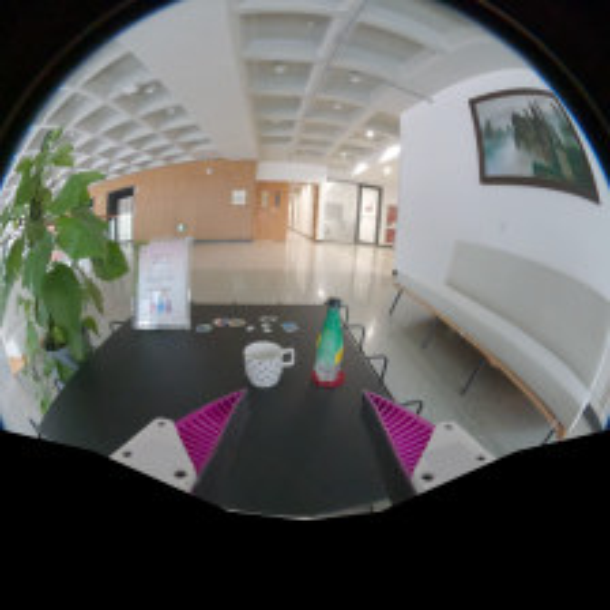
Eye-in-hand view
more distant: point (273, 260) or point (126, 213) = point (126, 213)
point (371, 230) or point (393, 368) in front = point (393, 368)
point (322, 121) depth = 12 feet
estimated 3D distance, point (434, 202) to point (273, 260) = 10 feet
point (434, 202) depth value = 8 feet
